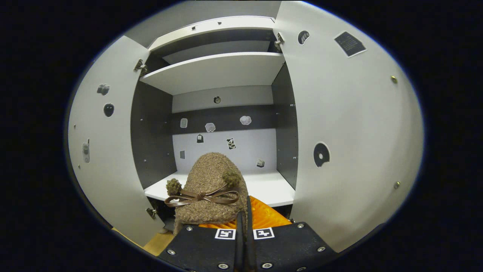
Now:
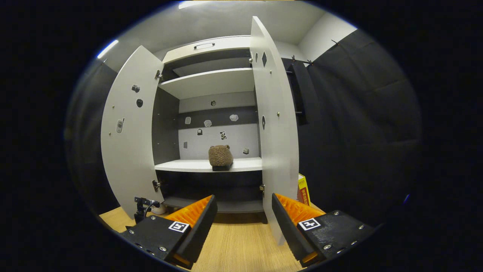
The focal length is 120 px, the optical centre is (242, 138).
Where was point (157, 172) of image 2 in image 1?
[149, 199]
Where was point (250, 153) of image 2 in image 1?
[266, 166]
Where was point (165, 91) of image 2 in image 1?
[151, 85]
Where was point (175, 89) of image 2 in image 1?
[165, 82]
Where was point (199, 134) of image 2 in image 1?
[200, 141]
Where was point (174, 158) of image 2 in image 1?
[169, 171]
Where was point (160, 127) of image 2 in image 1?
[144, 138]
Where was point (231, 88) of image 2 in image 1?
[243, 80]
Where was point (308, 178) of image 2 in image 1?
hidden
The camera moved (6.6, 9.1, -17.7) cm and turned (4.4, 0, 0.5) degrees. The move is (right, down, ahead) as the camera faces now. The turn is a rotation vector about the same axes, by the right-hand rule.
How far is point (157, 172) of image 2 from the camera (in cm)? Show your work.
Same point in image 1: (149, 199)
Lens distortion: too large to triangulate
Estimated depth ≈ 43.3 cm
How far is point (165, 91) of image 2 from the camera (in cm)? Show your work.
Same point in image 1: (151, 85)
Lens distortion: too large to triangulate
Estimated depth ≈ 52.2 cm
